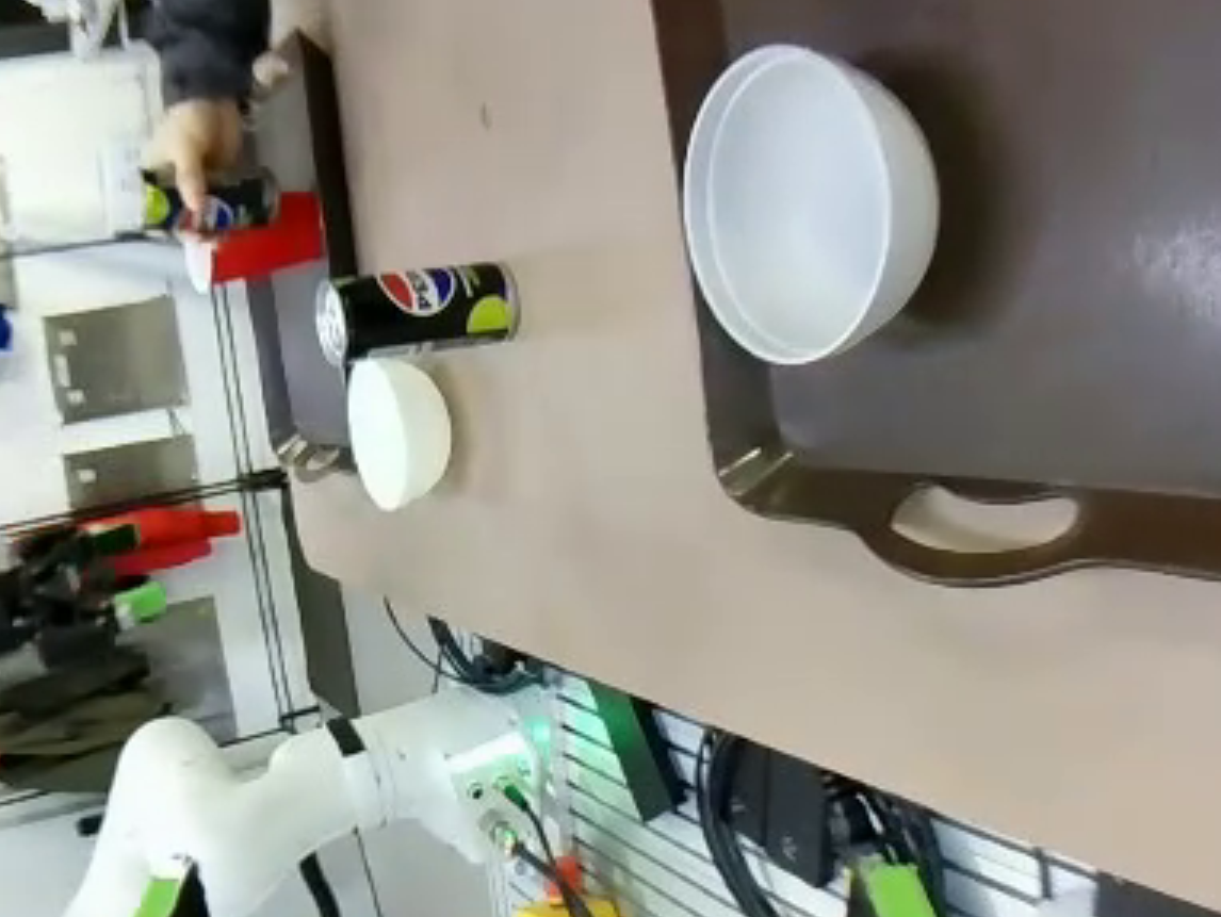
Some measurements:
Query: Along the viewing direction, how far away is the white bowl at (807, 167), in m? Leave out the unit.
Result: 0.424
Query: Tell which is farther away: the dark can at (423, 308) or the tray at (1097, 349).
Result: dark can
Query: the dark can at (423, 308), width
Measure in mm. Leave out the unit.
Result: 48
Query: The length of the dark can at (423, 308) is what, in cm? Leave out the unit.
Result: 12.3
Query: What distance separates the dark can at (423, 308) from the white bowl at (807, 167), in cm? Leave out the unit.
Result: 30.0
